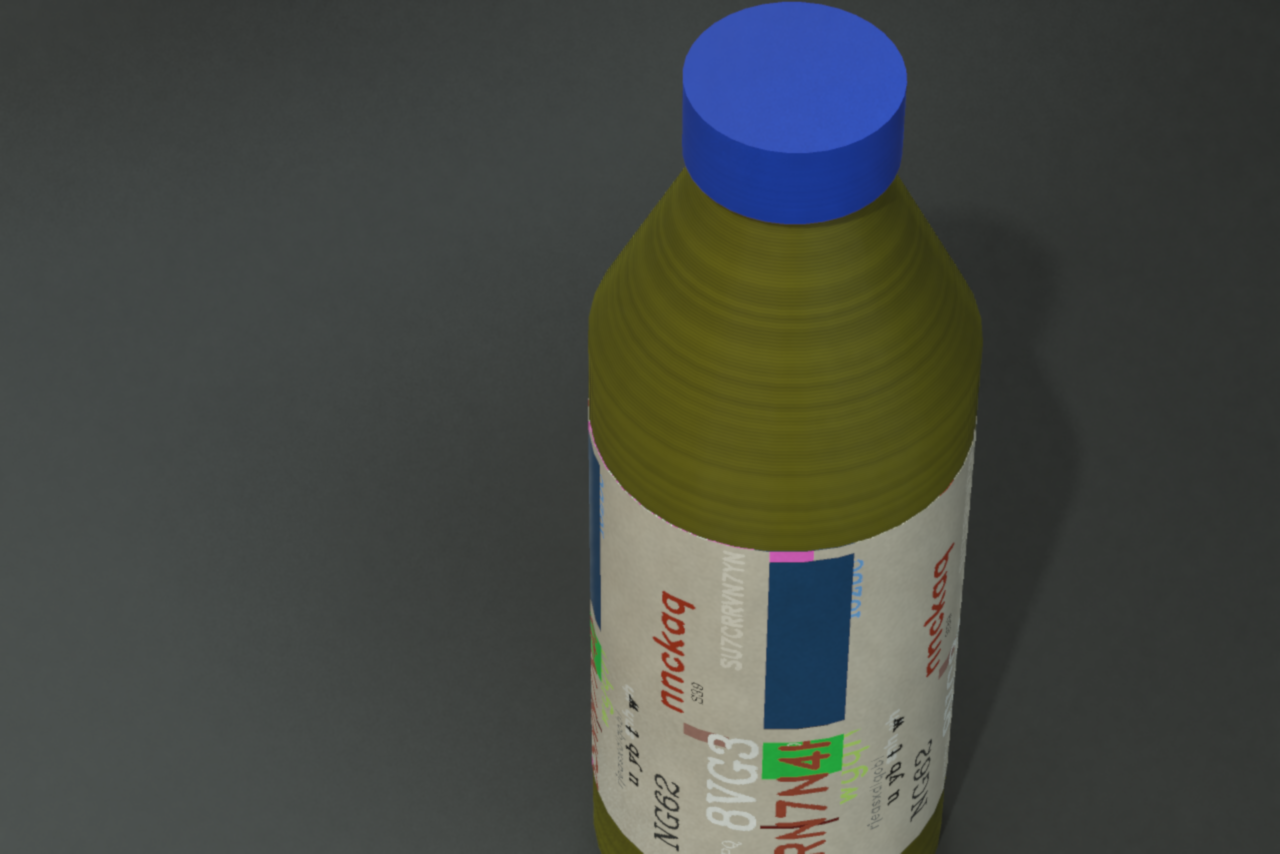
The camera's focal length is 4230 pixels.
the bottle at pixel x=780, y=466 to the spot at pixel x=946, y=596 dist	52 millimetres
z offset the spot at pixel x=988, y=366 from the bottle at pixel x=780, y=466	169 millimetres
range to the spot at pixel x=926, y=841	666 millimetres
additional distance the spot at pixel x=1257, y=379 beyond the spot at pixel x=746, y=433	168 millimetres
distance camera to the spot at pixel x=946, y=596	623 millimetres
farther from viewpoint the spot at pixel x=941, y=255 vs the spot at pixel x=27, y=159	the spot at pixel x=27, y=159
